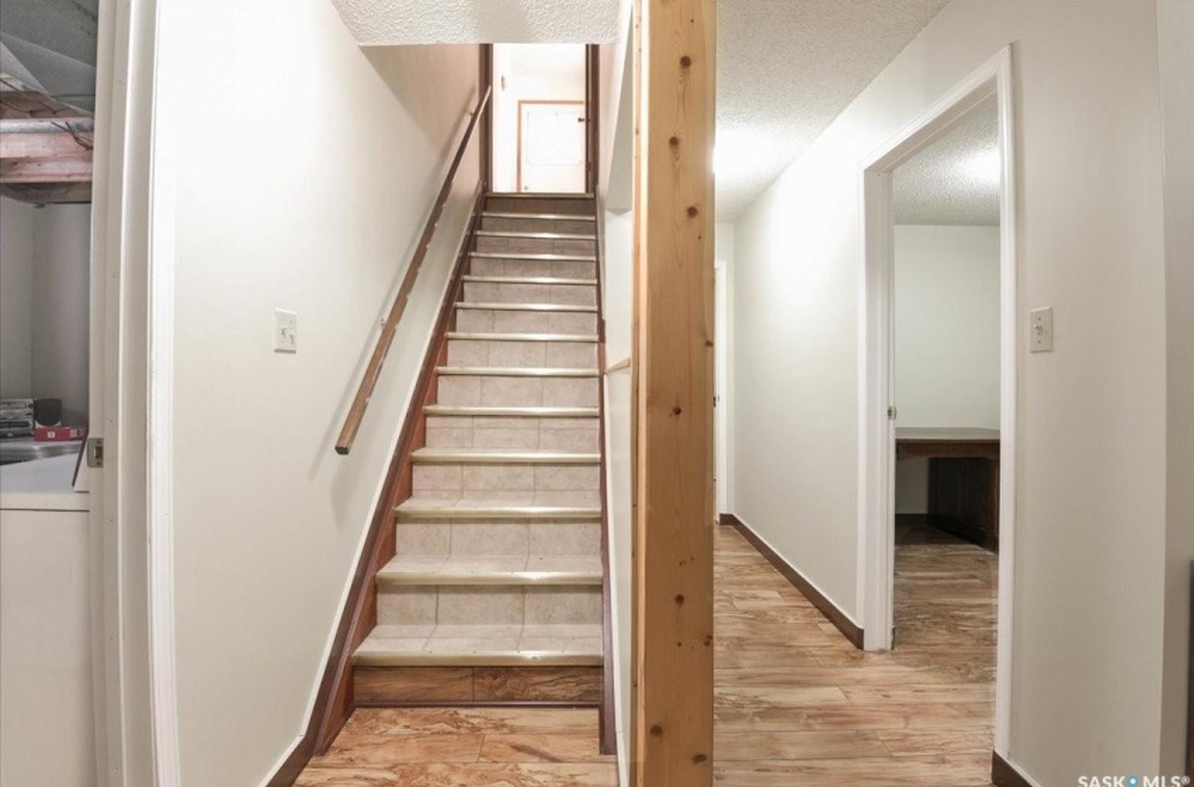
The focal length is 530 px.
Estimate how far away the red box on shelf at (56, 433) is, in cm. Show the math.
Edges: (33, 433), (86, 433)
Actual size ≈ 10.7 cm
Size in pixels = 86 - 33 = 53 px
Distance from the camera = focal length × actual size / size in pixels = 530 × 10.7 / 53 = 107.0 cm
